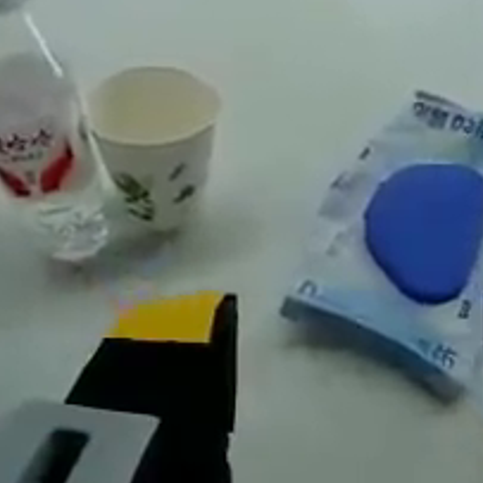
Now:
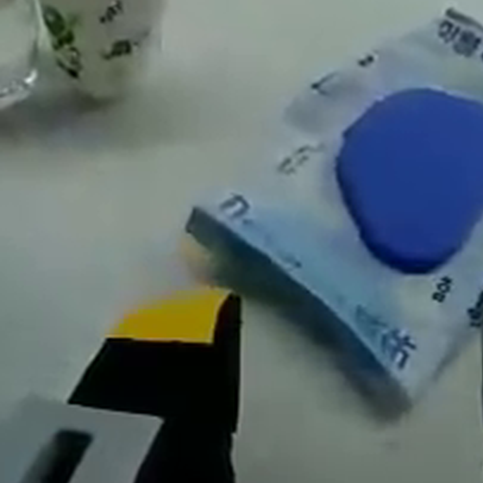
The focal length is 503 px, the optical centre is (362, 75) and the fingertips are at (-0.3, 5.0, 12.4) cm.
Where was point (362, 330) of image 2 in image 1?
[421, 350]
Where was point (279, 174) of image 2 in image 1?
[329, 257]
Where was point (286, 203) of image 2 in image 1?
[341, 277]
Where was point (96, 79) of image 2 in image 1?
[167, 218]
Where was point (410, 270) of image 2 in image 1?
[438, 301]
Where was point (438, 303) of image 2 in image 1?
[464, 320]
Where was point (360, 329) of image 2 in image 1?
[420, 350]
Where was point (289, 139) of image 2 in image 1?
[327, 230]
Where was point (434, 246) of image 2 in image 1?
[451, 280]
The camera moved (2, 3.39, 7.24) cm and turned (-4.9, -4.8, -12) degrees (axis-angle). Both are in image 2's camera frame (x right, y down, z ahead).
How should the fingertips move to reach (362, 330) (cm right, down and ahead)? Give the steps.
Match in image 1: (421, 350)
Lens distortion: significant, but it mostly cancels in the depth
With the camera's turn undone = (421, 350) rotated by (4.9, 4.8, 12) degrees = (408, 309)
Disparity in x = 408 − 362 = 46 px
Pixels from centre = 408 − 362 = 46 px
Depth = (focal length × move right − pixels from centre × move ahead) / disparity = (503 × 2 − 46 × 7.24) / 46 = (1006 − 333.04) / 46 = 672.96 / 46 = 14.6 cm
Right of the camera ≈ 0.0 cm
Down from the camera ≈ 8.1 cm
From the fingertips = (right, down, depth) − fingertips = (0.0, 8.1, 14.6) − (-0.3, 5.0, 12.4) = (0.3, 3.1, 2.2) cm
Between the fingers? no
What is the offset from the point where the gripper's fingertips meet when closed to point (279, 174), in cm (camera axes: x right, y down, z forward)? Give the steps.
Match in image 1: (329, 257)
Lens distortion: small
With the camera's turn undone = (329, 257) rotated by (4.9, 4.8, 12) degrees = (340, 203)
Disparity in x = 340 − 279 = 61 px
Pixels from centre = 340 − 362 = -22 px
Depth = (focal length × move right − pixels from centre × move ahead) / disparity = (503 × 2 − (-22) × 7.24) / 61 = (1006 − (-159.28)) / 61 = 1165.28 / 61 = 19.1 cm
Right of the camera = (x − centre x) × depth / focal length = (279 − 362) × 19.1 / 503 = -3.2 cm
Down from the camera = (y − centre y) × depth / focal length = (174 − 75) × 19.1 / 503 = 3.8 cm
From the fingertips = (right, down, depth) − fingertips = (-3.2, 3.8, 19.1) − (-0.3, 5.0, 12.4) = (-2.9, -1.2, 6.7) cm
Between the fingers? no
